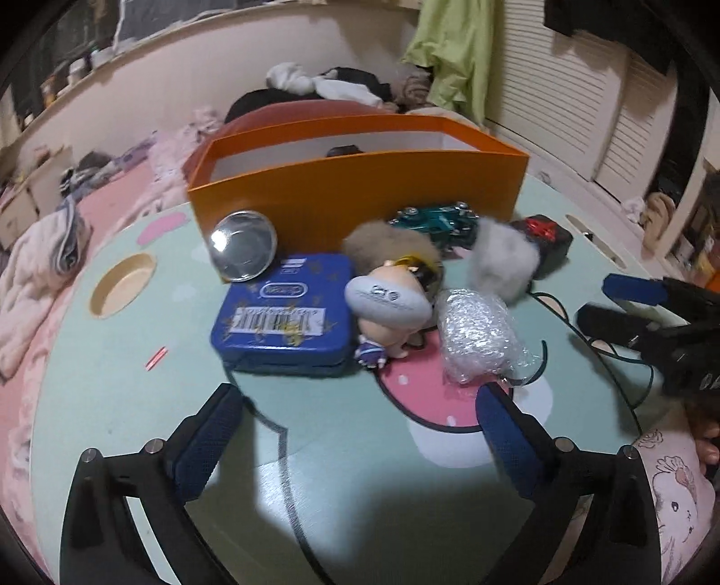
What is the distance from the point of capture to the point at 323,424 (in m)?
0.111

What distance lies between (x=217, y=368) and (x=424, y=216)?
0.493 feet

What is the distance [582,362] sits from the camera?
0.406 ft

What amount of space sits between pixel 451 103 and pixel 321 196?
97.7 cm

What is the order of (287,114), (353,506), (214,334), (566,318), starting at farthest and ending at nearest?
(287,114) → (566,318) → (214,334) → (353,506)

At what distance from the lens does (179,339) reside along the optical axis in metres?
0.139

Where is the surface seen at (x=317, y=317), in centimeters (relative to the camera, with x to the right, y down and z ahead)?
(-1.9, 0.5, 12.2)

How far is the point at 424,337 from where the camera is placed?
13.8 centimetres

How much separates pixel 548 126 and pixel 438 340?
915 mm

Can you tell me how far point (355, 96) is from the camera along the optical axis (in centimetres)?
76.7

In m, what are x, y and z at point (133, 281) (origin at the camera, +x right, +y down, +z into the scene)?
(-0.195, -0.021, 0.180)

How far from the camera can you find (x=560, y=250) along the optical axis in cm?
16.5

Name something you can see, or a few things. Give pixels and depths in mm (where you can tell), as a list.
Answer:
- round silver tin (243, 248): 130 mm
- mint bench (113, 396)
- blue tin (284, 315): 122 mm
- small figurine (389, 306): 110 mm

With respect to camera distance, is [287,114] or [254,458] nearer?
[254,458]

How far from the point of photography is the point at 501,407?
8.5 cm

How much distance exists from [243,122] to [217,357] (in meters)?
0.305

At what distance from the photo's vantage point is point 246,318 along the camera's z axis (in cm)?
12.1
